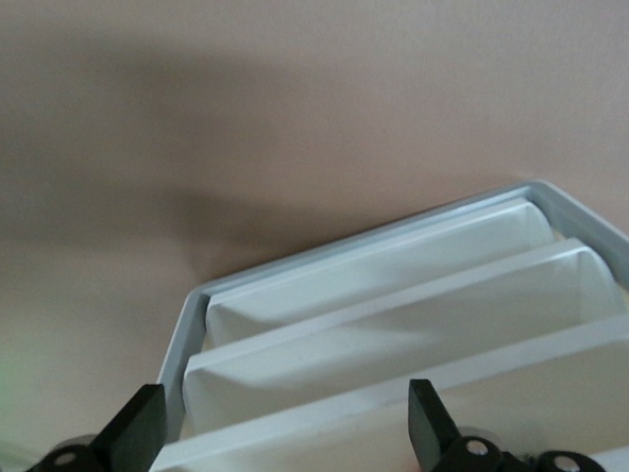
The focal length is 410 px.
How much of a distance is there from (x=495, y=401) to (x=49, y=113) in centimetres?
30.9

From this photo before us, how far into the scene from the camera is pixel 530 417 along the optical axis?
0.193 metres

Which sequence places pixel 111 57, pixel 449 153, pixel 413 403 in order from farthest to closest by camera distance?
pixel 449 153
pixel 111 57
pixel 413 403

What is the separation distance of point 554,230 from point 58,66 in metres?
0.332

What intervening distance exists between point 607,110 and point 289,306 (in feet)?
0.863

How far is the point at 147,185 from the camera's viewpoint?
29.5 centimetres

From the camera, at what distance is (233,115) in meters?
0.272

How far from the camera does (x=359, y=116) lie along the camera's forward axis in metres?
0.276

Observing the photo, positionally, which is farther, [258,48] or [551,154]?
[551,154]

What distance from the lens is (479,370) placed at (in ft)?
0.583

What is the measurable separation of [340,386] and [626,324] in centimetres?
16.2

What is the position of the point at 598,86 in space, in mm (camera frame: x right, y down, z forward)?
(189, -99, 271)

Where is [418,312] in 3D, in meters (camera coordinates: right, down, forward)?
(0.061, 0.044, 0.241)

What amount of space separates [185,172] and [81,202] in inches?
3.24

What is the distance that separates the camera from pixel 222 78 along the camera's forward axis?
0.852 feet

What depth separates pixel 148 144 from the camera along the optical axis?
28.0 centimetres

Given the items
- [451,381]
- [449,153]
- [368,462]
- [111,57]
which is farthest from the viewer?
[449,153]

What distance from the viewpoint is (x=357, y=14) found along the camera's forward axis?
0.244m

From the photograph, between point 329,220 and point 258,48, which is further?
point 329,220

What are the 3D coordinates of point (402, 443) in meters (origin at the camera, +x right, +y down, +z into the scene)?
(0.043, 0.101, 0.199)

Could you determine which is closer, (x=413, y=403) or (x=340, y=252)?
(x=413, y=403)

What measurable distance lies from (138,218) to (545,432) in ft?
0.950

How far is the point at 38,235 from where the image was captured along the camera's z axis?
31.3 cm
